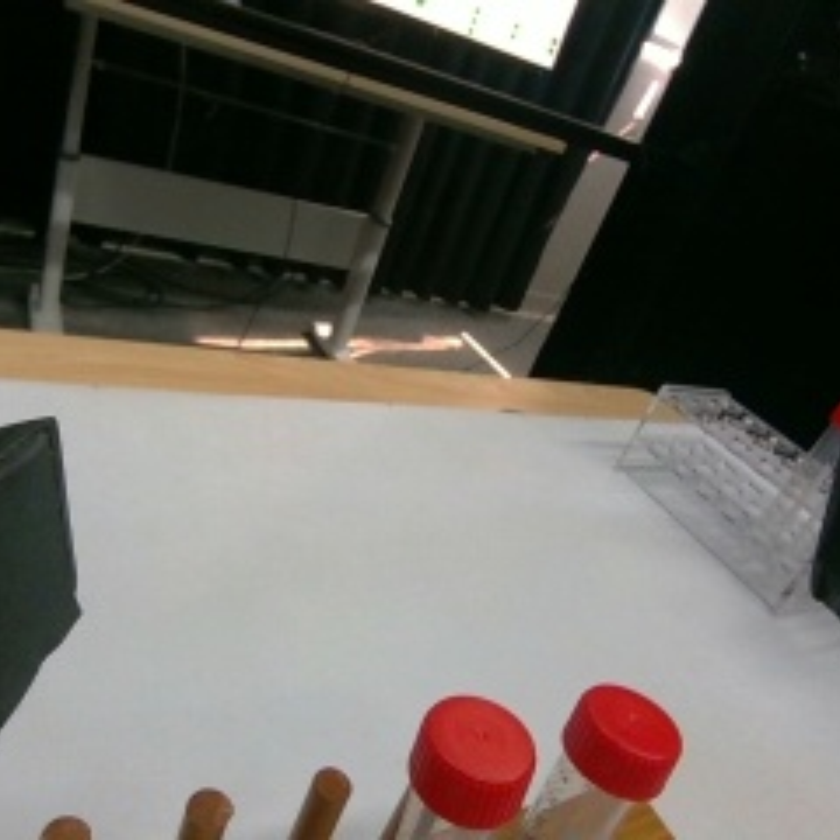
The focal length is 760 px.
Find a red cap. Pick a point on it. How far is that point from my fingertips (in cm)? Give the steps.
Where the fingertips would meet: pixel (435, 471), depth ≈ 11.4 cm
Red cap: pixel (470, 764), depth ≈ 12.6 cm
Forward = object depth − fingertip depth = 12.6 − 11.4 = 1.2 cm
Right of the fingertips ≈ 0.7 cm
Down from the fingertips ≈ 5.0 cm
Distance = √(forward² + right² + down²) = √(1.2² + 0.7² + 5.0²) = 5.2 cm
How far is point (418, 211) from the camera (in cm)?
247.6
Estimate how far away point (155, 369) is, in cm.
51.0
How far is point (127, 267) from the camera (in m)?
2.12
